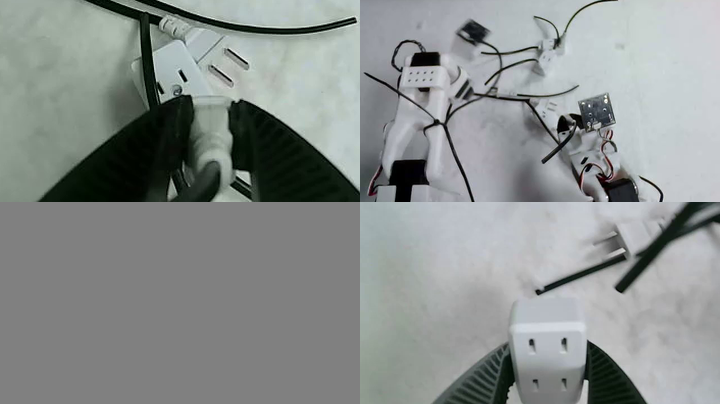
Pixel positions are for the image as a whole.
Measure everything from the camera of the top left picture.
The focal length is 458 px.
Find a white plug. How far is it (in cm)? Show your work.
Location: (206, 144)
Opposite edges: (188, 144), (231, 143)
Apparent size = sqrt((231 - 188)^2 + (144 - 143)^2) = 43 px
Physical size ≈ 1.2 cm
Distance from the camera = focal length * physical size / apparent size = 458 * 1.2 / 43 = 12.8 cm
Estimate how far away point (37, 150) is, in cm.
21.8
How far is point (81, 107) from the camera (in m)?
0.228
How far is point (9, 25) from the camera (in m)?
0.250
